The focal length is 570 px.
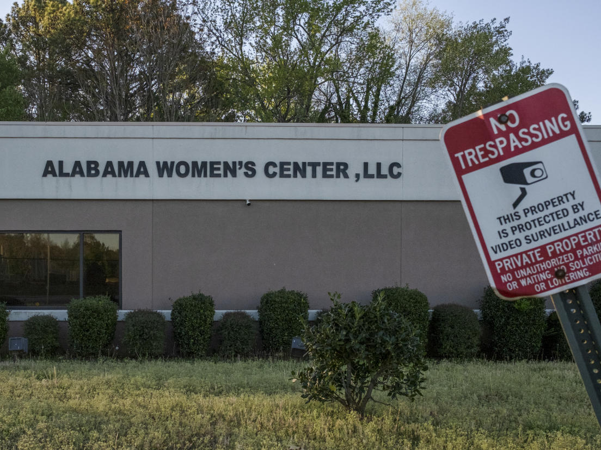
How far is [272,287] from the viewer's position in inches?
426

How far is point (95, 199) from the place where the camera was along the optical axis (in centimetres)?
1068

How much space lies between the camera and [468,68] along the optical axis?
31.3 metres

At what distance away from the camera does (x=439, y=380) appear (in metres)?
7.97

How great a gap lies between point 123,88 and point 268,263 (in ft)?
60.5

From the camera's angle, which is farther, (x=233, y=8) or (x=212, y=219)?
(x=233, y=8)

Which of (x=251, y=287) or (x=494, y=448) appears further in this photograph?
(x=251, y=287)

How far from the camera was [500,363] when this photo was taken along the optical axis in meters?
9.46

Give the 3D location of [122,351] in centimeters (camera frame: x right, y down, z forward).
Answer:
(-325, 233, 1033)

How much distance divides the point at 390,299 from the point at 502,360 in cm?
228

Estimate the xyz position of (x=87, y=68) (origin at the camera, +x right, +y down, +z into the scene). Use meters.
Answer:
(-10.63, -7.82, 28.19)

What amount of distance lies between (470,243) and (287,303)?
3820mm

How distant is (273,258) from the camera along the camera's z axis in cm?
1084

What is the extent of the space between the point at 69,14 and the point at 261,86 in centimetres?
1016

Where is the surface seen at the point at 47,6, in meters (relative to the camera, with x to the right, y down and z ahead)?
(-13.25, -11.48, 29.52)

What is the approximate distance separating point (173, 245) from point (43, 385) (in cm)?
402

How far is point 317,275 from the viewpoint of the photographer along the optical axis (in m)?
10.9

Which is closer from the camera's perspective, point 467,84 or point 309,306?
point 309,306

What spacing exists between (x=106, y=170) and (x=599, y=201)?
33.1 ft

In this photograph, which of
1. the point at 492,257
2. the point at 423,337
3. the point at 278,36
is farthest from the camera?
the point at 278,36

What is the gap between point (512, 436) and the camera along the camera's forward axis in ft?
17.3

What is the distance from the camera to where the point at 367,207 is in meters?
10.9

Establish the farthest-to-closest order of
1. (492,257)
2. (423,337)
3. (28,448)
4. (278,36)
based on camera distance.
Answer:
(278,36), (423,337), (28,448), (492,257)
